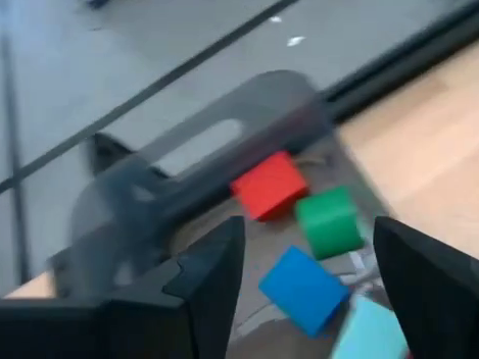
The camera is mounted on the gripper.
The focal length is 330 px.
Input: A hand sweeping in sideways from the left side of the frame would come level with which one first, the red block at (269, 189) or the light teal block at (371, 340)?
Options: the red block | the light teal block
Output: the red block
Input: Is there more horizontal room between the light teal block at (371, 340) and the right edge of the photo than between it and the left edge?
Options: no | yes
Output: no
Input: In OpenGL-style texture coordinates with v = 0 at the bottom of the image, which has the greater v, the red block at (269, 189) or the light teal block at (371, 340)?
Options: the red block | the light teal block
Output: the red block
